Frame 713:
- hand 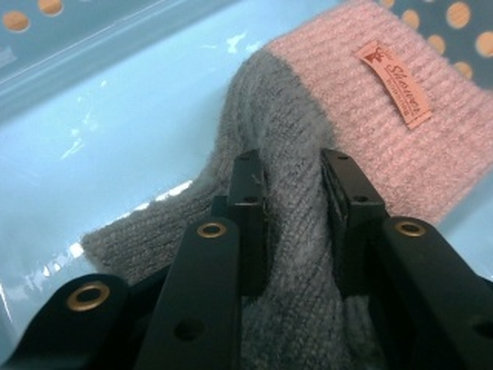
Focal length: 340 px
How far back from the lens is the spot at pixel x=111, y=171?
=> 0.144 m.
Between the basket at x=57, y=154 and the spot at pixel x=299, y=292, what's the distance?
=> 0.120 m.
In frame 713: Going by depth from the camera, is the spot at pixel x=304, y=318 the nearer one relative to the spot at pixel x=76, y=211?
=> Yes.
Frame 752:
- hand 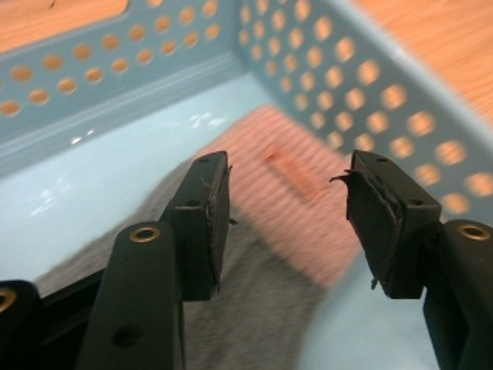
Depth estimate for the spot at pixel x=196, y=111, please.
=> 0.210 m.
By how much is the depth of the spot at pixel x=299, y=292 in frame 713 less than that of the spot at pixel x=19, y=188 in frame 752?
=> 0.098 m.
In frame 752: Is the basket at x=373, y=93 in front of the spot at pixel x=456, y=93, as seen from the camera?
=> Yes.
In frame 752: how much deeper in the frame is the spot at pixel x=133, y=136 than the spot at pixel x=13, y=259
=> 0.034 m.
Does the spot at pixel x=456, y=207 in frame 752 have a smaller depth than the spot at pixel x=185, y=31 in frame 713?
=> Yes.
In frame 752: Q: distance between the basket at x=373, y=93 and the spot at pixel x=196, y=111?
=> 0.111 m.
